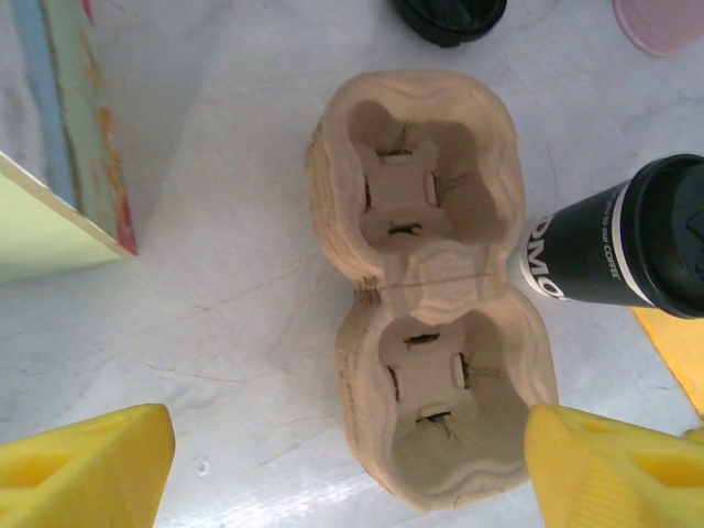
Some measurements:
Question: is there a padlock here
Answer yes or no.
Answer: no

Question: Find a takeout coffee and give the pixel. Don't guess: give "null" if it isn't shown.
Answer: (622,248)

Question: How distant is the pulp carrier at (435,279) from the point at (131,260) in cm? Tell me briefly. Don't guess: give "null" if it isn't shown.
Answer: It comes to 17.3 centimetres.

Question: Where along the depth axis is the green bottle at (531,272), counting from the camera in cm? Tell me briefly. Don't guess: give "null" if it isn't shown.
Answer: null

